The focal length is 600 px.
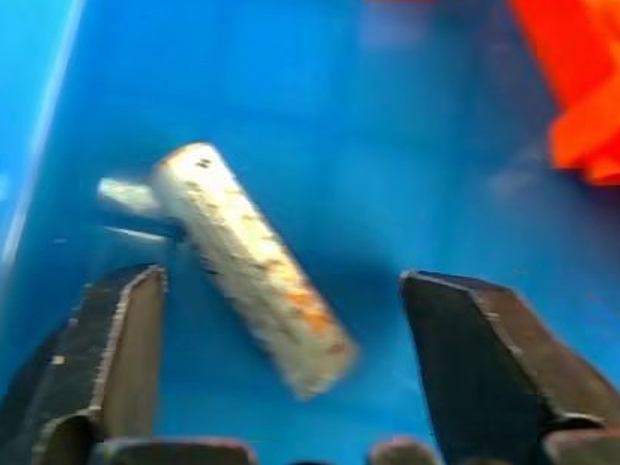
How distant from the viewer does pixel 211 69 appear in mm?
115

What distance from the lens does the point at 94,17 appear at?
11.4cm

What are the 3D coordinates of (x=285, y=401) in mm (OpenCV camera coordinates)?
(-4, 29, 100)

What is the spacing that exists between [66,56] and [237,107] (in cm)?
3.3

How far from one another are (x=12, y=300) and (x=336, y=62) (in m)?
0.075

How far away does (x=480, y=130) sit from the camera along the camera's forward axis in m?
0.118

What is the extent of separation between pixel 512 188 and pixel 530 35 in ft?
0.104

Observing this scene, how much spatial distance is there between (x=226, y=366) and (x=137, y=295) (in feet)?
0.067

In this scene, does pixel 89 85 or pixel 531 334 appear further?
pixel 89 85

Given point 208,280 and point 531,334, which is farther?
point 208,280

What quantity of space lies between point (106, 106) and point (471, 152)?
0.069m

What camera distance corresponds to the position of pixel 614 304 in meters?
0.112

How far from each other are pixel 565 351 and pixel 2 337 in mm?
85

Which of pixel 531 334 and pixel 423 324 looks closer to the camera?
pixel 531 334

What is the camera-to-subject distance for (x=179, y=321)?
0.334 feet

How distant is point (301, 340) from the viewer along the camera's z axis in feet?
0.315

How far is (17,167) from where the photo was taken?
9.6 centimetres

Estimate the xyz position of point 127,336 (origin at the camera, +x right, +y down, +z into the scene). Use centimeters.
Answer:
(-2.6, 1.5, 8.1)

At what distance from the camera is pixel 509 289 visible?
0.097 m

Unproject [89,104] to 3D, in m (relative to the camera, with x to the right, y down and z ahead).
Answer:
(-0.042, -0.024, 0.110)

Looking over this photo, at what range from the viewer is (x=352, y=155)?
114 millimetres
